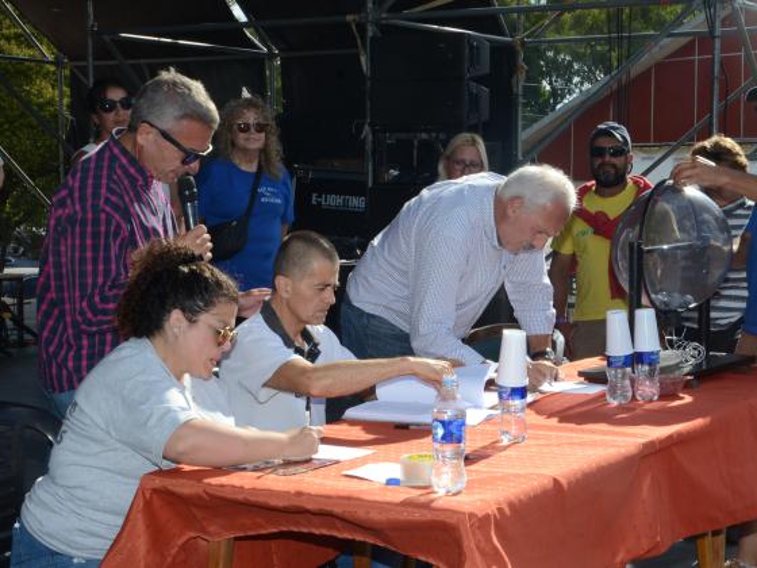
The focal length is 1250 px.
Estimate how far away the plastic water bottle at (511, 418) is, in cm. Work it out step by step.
Endpoints: (512, 386), (512, 444)
Physical size ≈ 13.6 cm
Size in the image = 444 − 386 = 58 px
Distance = focal length × physical size ÷ size in the image = 1250 × 13.6 ÷ 58 = 293.1 cm
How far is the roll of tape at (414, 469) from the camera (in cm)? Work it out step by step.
Endpoints: (417, 453), (417, 486)
Physical size ≈ 6.4 cm
Size in the image = 486 − 453 = 33 px
Distance = focal length × physical size ÷ size in the image = 1250 × 6.4 ÷ 33 = 242.4 cm
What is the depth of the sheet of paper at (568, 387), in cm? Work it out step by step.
Endpoints: (540, 386), (605, 388)
Physical size ≈ 19.4 cm
Size in the image = √((605 − 540)² + (388 − 386)²) = 65 px
Distance = focal length × physical size ÷ size in the image = 1250 × 19.4 ÷ 65 = 373.1 cm
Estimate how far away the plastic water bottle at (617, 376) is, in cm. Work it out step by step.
Endpoints: (620, 355), (620, 404)
Physical size ≈ 13.8 cm
Size in the image = 404 − 355 = 49 px
Distance = focal length × physical size ÷ size in the image = 1250 × 13.8 ÷ 49 = 352.0 cm
